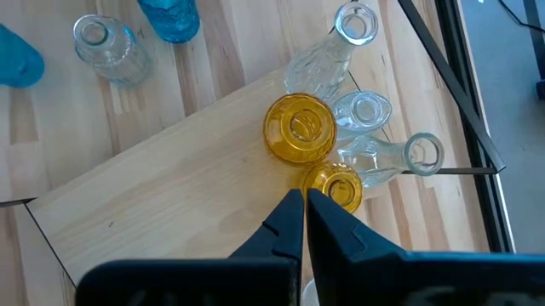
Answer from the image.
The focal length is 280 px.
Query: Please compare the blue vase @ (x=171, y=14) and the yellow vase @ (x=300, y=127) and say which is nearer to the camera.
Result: The yellow vase
